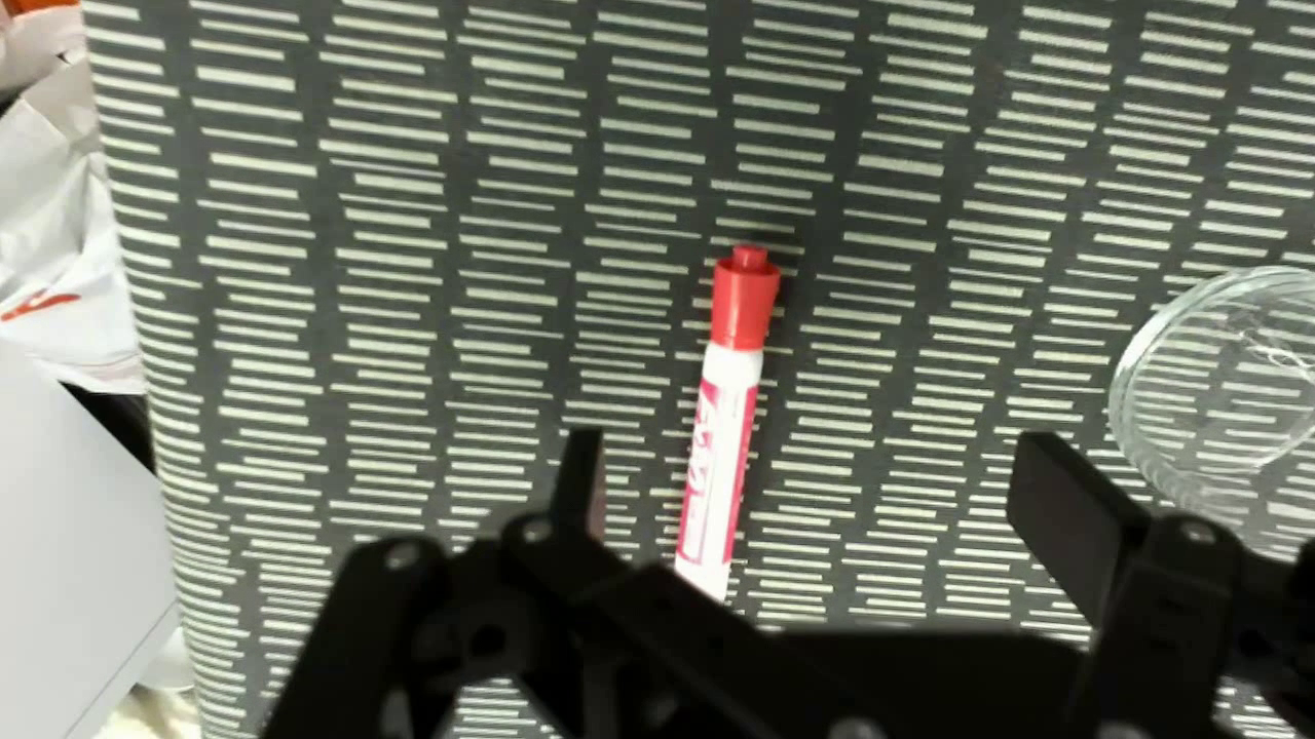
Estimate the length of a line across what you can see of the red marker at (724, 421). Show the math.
Real span ≈ 1.7 cm
Edges: (695, 416), (751, 426)
Span in the image = √((751 − 695)² + (426 − 416)²) = 57 px
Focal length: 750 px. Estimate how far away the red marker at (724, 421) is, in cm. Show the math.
Distance = focal length × real span / span in the image = 750 × 1.7 / 57 = 22.4 cm
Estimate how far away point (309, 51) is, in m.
0.193
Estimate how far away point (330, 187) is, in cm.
20.8
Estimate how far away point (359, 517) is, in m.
0.256
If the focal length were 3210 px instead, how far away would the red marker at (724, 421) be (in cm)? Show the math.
Distance = focal length × real span / span in the image = 3210 × 1.7 / 57 = 95.7 cm
